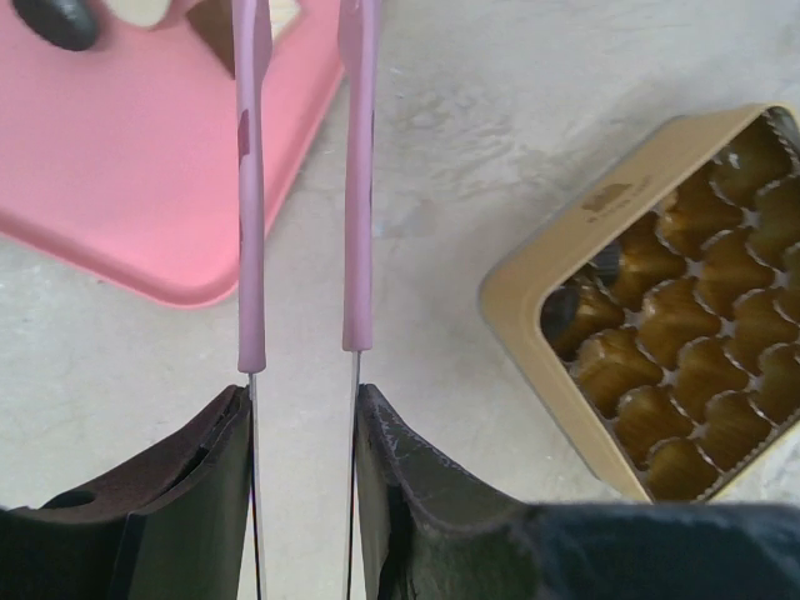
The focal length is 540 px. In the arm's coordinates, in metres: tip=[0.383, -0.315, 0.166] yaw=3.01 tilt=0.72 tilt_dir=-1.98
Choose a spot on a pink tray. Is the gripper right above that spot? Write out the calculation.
Pink tray: pixel (69, 146)
Where the gripper would land: (253, 315)
Offset right in the image ≈ -0.086 m
Offset up in the image ≈ 0.083 m
Image right, in the arm's axes = (cos(yaw), sin(yaw)) = (cos(3.01), sin(3.01)) = (-0.991, 0.131)
Image up, in the arm's axes = (-sin(yaw), cos(yaw)) = (-0.131, -0.991)
Move = offset right × image right + offset up × image up = -0.086 × (-0.991, 0.131) + 0.083 × (-0.131, -0.991) = (0.074, -0.094) m
Target = tip + move = (0.383, -0.315) + (0.074, -0.094) = (0.457, -0.409) m
Length of the move = √(0.074² + (-0.094)²) = 0.120 m
Lined up (within 0.02 m)? 0.120 ≥ 0.02, so no
